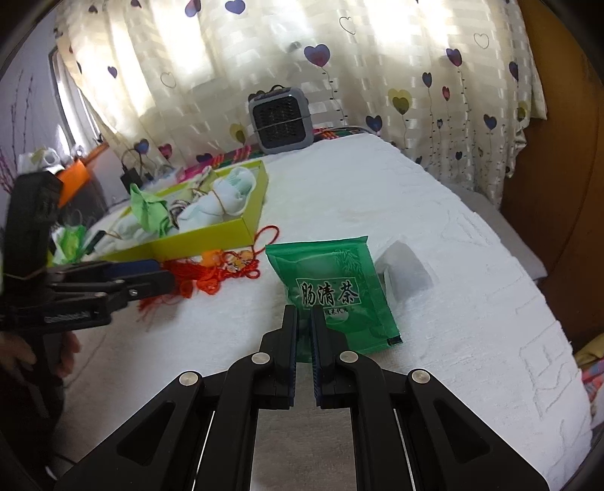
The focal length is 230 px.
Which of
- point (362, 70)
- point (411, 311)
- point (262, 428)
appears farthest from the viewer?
point (362, 70)

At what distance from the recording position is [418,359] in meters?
0.12

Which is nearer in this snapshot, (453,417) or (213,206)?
(453,417)

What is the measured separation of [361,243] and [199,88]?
578mm

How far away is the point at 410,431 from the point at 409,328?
91mm

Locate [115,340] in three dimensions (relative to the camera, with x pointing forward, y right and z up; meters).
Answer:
(0.176, -0.195, -0.092)

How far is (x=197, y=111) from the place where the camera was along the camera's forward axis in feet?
1.55

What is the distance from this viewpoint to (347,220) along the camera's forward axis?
0.23m

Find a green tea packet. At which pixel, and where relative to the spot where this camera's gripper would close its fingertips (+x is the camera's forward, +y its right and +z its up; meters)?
(332, 287), offset (0.006, 0.018, 0.017)

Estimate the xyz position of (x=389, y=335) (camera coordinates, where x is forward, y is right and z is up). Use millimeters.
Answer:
(128, 54, -49)

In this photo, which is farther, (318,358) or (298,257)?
(298,257)

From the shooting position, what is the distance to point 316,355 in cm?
8.0

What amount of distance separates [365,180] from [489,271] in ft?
0.61

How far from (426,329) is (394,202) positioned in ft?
0.49

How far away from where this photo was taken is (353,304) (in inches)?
5.29

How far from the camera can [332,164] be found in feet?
1.09

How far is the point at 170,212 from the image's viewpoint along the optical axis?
24.2cm

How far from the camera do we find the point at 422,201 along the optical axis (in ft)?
0.74
